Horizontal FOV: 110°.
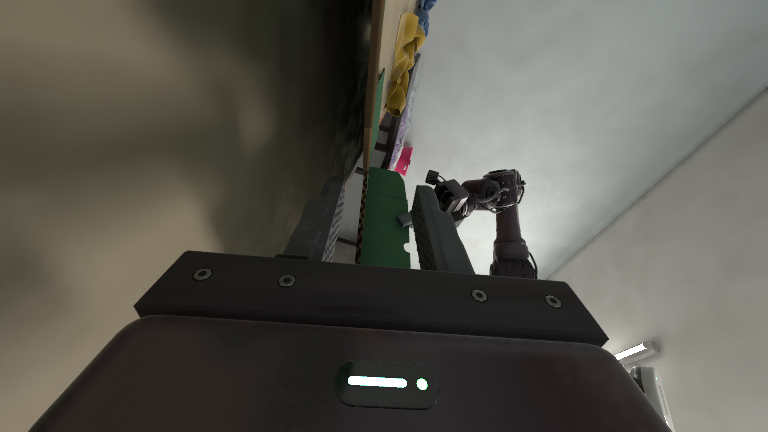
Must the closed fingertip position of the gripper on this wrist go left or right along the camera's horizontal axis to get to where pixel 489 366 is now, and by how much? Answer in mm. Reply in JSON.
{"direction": "right", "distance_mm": 24}

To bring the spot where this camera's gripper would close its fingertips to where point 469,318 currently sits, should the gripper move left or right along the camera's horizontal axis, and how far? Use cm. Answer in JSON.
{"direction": "right", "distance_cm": 2.4}

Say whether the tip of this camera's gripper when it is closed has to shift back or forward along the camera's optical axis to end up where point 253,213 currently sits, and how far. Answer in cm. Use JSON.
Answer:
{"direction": "forward", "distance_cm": 2.6}

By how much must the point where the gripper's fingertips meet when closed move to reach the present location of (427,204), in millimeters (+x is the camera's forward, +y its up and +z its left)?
(-23, -6, -25)

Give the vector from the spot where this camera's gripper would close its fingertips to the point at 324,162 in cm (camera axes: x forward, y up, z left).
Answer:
(15.4, 5.0, 6.6)

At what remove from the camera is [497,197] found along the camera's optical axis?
0.56 m

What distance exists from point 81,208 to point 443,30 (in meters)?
2.05

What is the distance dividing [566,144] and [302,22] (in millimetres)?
2341

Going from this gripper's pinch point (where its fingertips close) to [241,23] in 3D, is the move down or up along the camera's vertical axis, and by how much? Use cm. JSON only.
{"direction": "up", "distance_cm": 7.7}

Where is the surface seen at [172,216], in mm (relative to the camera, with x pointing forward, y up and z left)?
(120, 0, 93)

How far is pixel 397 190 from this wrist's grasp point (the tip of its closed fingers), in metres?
0.38

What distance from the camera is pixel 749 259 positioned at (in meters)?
1.42

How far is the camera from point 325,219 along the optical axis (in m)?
0.12

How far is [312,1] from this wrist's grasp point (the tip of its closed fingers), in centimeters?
14.1

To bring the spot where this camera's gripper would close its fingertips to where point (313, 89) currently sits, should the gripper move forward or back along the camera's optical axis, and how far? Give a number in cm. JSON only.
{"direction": "forward", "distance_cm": 6.4}

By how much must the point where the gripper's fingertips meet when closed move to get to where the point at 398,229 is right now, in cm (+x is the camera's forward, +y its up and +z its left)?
(31.3, -3.6, -2.8)

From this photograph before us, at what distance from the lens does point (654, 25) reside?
1490 mm

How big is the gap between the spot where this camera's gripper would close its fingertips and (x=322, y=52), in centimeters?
14.3

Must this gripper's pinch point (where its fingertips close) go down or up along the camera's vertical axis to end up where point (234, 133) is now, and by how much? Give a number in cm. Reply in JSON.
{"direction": "up", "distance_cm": 3.1}

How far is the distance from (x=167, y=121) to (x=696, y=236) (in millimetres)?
2570
